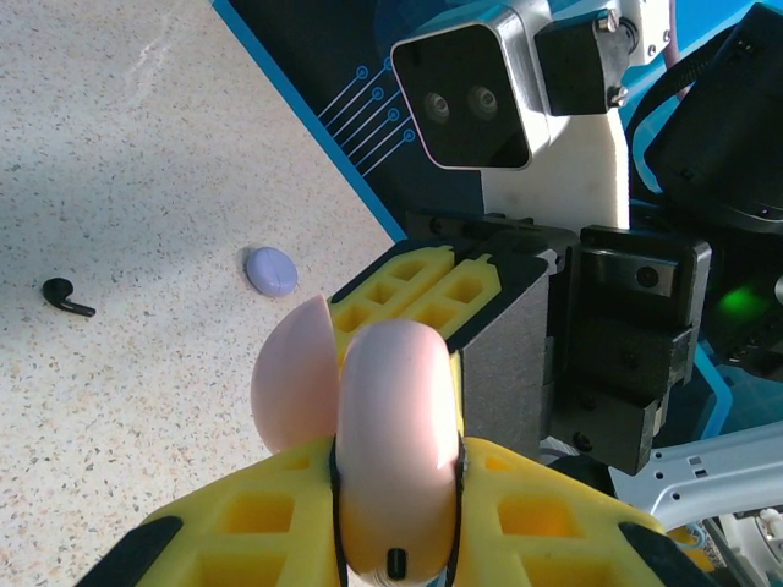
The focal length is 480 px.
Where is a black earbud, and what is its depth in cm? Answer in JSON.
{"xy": [56, 290], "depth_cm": 28.8}
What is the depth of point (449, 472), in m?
0.072
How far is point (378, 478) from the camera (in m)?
0.070
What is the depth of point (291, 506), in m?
0.069
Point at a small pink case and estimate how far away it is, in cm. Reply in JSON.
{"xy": [389, 428], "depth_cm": 7.1}
